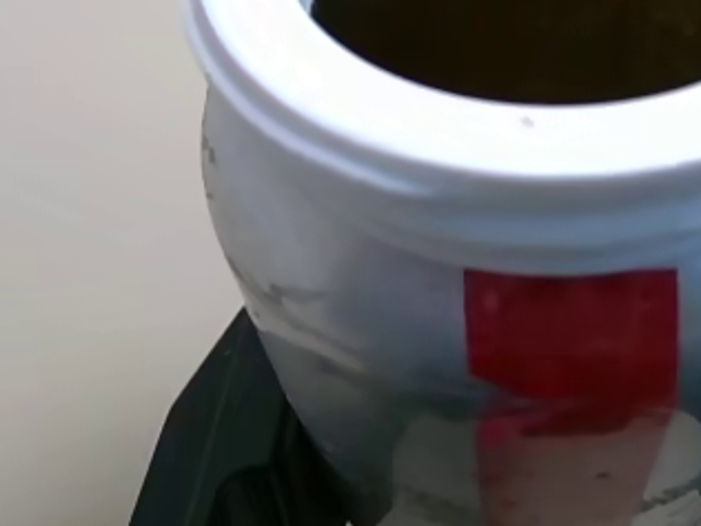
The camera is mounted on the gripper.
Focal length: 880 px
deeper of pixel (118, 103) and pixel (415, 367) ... pixel (118, 103)
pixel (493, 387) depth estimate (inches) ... 2.4
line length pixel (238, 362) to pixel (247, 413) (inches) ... 0.3
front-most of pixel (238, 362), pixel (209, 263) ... pixel (238, 362)
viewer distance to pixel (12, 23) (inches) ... 15.5
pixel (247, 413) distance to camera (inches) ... 3.5
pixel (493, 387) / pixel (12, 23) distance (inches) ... 15.0
